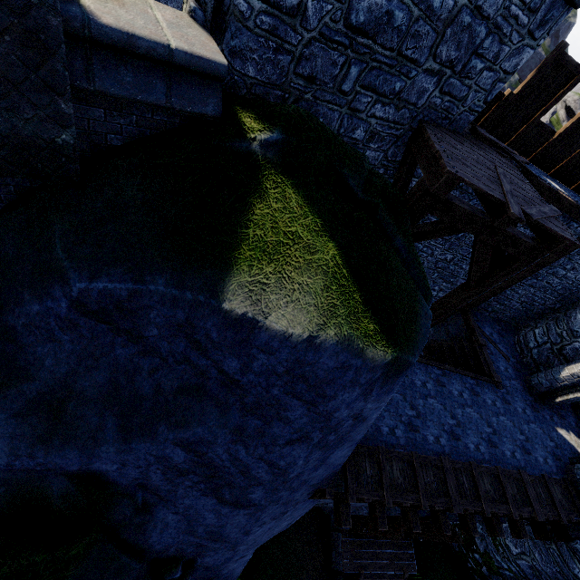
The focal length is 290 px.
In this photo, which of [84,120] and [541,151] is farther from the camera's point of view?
[541,151]

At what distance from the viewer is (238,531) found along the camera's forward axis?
555cm

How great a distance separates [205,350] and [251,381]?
0.68m

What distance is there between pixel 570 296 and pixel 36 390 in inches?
636

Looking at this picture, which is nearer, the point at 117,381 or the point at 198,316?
the point at 198,316

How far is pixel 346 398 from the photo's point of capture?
150 inches

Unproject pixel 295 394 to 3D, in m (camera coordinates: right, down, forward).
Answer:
(0.07, 1.33, 3.68)

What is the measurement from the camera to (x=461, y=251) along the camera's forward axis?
988 cm

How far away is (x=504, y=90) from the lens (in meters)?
43.7

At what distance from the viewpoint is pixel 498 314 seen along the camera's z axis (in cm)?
1260

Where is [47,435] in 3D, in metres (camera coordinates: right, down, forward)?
(-3.04, 1.83, 3.64)

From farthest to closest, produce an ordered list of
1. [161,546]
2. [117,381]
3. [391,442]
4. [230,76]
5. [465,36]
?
[391,442] > [161,546] > [465,36] > [117,381] > [230,76]

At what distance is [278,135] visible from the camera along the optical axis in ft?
10.5

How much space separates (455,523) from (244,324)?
15112 mm

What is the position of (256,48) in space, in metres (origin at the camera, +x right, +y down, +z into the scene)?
(-0.35, -2.54, 3.05)

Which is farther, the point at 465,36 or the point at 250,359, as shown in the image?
the point at 465,36

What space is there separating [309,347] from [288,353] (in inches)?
10.1

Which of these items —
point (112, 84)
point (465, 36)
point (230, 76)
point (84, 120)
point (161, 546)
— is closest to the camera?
point (112, 84)

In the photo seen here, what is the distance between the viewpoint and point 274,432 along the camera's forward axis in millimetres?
4070

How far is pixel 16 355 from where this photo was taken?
3.29m

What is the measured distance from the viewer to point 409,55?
3.85m

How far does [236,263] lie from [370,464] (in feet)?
19.4

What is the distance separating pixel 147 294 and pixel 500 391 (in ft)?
38.6
